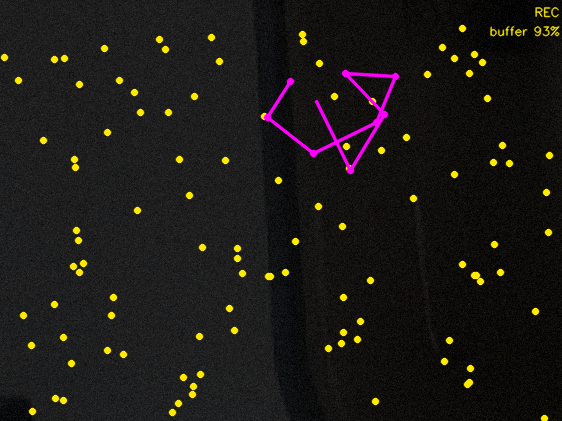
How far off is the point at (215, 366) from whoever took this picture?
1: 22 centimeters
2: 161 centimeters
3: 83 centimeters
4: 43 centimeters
4
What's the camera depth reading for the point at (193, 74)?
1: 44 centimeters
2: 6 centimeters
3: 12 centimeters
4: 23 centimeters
1
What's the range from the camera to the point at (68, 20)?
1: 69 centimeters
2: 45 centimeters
2
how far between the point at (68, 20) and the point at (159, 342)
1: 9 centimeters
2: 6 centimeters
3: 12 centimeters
3
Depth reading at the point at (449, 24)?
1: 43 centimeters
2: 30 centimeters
1
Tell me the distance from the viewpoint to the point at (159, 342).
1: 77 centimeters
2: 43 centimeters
2
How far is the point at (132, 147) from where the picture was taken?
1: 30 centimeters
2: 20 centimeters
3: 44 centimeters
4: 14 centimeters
3
